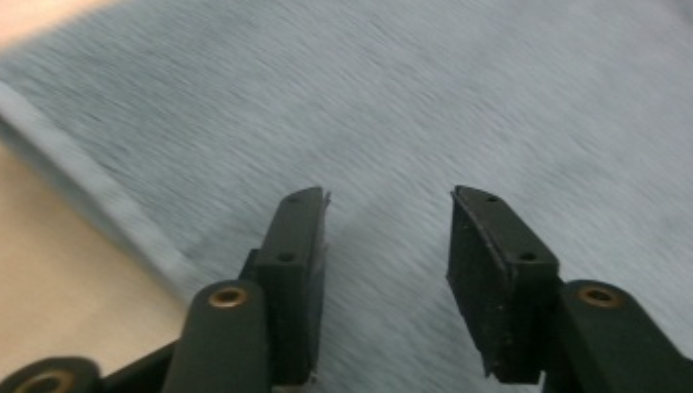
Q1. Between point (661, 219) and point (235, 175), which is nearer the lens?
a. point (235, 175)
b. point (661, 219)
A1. a. point (235, 175)

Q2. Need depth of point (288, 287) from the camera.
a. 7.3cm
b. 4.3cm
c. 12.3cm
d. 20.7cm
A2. a. 7.3cm

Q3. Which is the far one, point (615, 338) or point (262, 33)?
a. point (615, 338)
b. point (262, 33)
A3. b. point (262, 33)

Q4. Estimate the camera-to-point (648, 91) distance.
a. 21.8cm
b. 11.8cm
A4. a. 21.8cm

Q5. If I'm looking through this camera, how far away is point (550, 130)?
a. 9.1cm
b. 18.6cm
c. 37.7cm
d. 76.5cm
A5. b. 18.6cm

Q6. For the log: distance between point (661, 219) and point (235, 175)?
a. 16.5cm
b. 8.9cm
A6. a. 16.5cm

